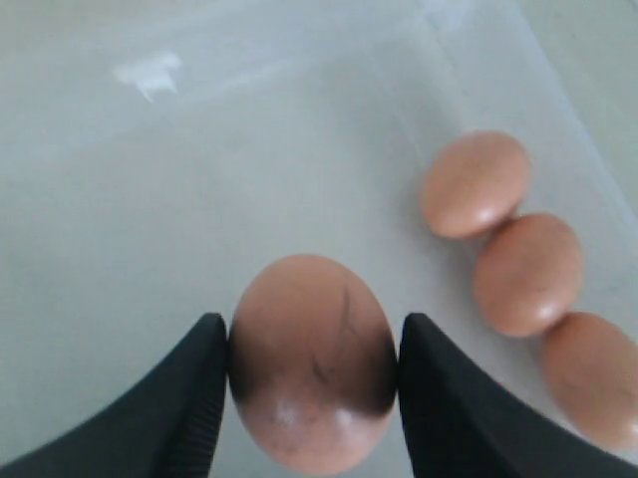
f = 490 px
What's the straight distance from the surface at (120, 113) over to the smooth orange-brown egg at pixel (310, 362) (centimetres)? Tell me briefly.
About 19.2 cm, straight-line.
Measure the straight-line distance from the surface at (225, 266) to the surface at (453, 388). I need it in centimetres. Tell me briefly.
About 16.8 cm.
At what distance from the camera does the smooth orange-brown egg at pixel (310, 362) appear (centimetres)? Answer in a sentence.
I'd estimate 10.1 cm.
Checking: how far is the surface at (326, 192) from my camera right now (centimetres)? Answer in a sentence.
The camera is 25.3 cm from the surface at (326, 192).
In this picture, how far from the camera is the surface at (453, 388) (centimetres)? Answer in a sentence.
The camera is 8.5 cm from the surface at (453, 388).
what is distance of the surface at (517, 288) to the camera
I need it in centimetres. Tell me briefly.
21.2 cm or so.
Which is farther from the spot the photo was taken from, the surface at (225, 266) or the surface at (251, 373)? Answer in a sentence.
The surface at (225, 266) is deeper.
